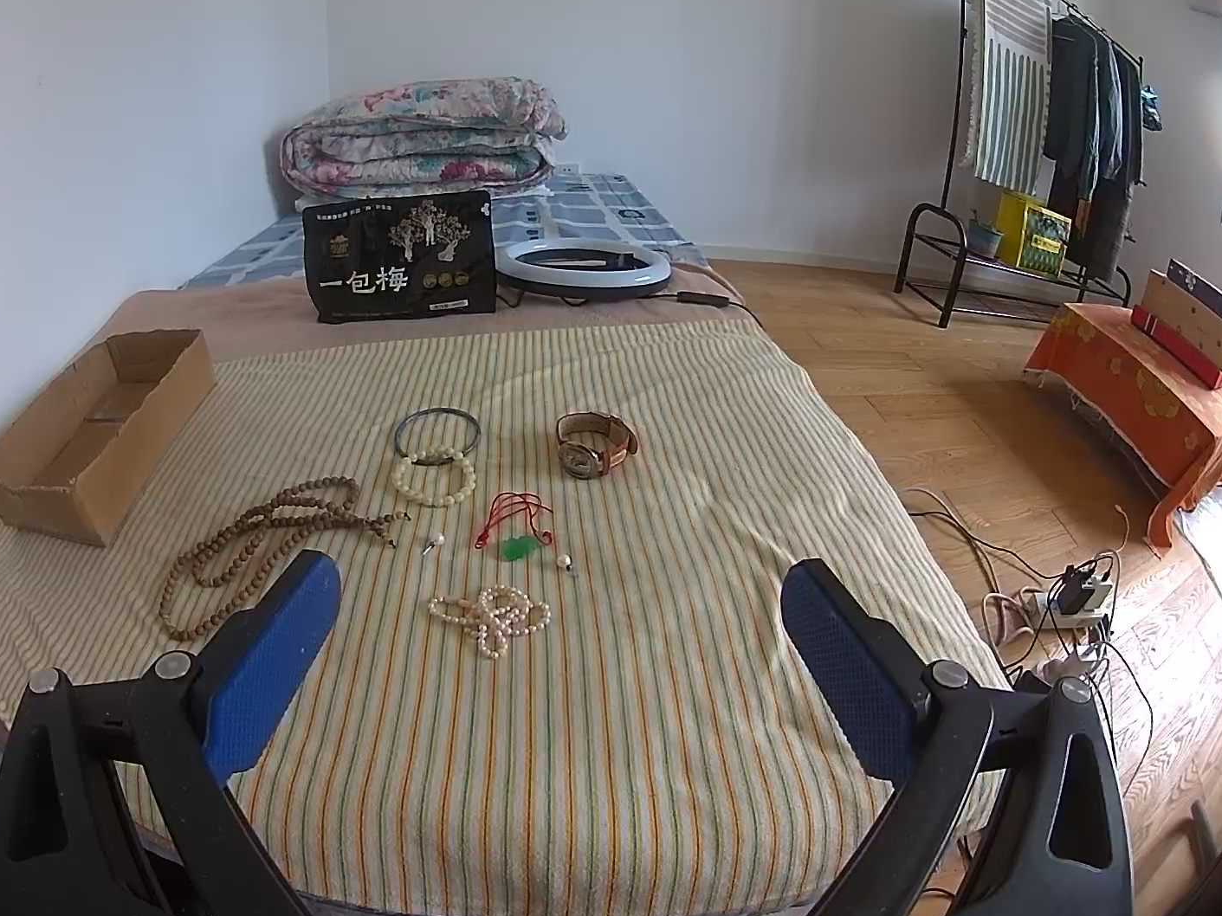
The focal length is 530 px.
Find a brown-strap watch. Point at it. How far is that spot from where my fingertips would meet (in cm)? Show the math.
Where the fingertips would meet: pixel (559, 546), depth ~ 12.9 cm
Brown-strap watch: pixel (596, 446), depth ~ 41.8 cm
Forward = object depth - fingertip depth = 41.8 - 12.9 = 28.9 cm
Right of the fingertips ~ 3.1 cm
Down from the fingertips ~ 0.0 cm
Total distance = sqrt(forward**2 + right**2 + down**2) = sqrt(28.9**2 + 3.1**2 + 0.0**2) = 29.1 cm
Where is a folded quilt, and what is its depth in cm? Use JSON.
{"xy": [423, 132], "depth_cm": 120.1}
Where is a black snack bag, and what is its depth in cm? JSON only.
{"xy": [401, 271], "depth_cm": 60.9}
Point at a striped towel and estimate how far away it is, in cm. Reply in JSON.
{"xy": [639, 665], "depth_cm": 25.6}
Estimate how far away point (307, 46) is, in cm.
127.0
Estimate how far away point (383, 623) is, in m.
0.274
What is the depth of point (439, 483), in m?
0.380
